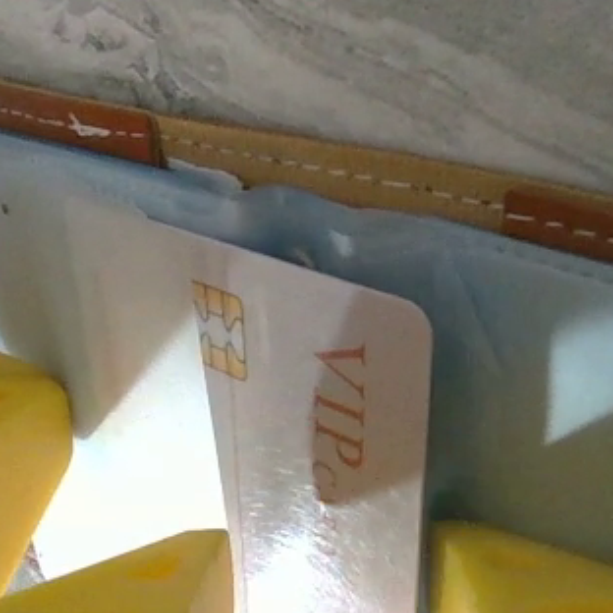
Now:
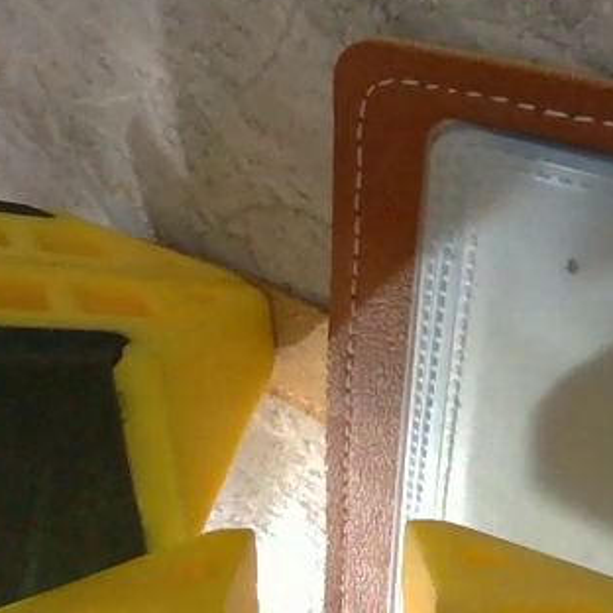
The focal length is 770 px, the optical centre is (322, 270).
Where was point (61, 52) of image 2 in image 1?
out of view
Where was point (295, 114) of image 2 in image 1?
out of view
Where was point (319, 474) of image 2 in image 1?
out of view
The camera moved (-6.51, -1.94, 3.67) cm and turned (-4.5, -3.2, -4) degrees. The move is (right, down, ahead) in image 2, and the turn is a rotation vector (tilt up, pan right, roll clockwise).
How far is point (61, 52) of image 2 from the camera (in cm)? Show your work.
In image 1: out of view, so can't triangulate
Estimated depth ≈ 12.8 cm
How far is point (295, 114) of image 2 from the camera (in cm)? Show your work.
In image 1: out of view, so can't triangulate
Estimated depth ≈ 10.1 cm
